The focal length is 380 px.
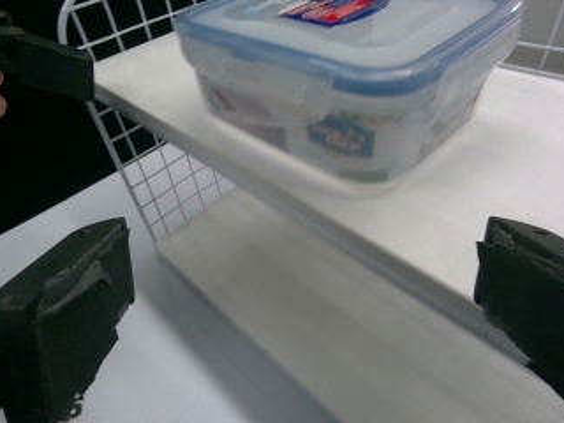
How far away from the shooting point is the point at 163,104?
0.727ft

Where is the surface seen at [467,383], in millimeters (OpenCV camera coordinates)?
(131, 121, 272)

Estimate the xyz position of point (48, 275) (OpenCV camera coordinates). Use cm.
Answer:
(-4.0, 1.1, 6.4)

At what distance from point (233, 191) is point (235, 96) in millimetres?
284

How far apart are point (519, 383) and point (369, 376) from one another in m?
0.10

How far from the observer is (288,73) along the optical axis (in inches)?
5.18

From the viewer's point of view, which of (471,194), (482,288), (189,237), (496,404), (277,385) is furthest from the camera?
(189,237)

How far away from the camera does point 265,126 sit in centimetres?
16.8

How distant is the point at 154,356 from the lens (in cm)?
32.5

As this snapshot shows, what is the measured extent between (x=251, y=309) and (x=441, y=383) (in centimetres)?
15.6

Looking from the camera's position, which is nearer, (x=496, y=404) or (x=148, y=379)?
(x=496, y=404)

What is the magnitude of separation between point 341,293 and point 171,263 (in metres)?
0.17

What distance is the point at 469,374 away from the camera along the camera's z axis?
0.908ft

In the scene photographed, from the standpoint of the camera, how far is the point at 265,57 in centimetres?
13.6

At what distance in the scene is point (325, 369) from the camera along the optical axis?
11.39 inches

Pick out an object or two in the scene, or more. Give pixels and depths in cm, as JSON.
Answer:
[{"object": "container", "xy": [348, 80], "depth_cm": 11.6}]

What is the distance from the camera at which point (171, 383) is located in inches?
12.09

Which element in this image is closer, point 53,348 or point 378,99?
point 53,348
